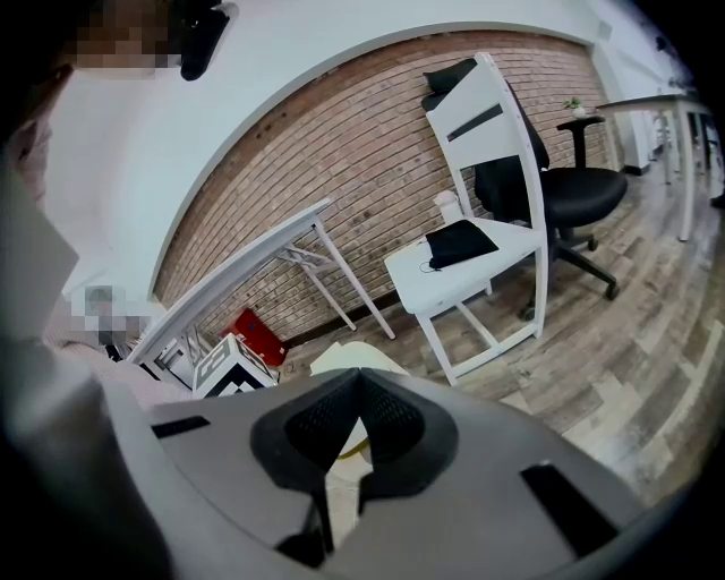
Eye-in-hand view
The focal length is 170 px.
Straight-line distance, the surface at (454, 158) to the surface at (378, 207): 47.9 cm.
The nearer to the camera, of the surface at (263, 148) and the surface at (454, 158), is the surface at (454, 158).
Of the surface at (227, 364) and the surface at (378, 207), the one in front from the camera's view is the surface at (227, 364).
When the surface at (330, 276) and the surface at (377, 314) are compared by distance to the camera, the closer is the surface at (377, 314).
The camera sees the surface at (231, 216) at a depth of 92.2 cm.
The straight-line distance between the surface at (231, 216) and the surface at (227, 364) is 122.6 cm.
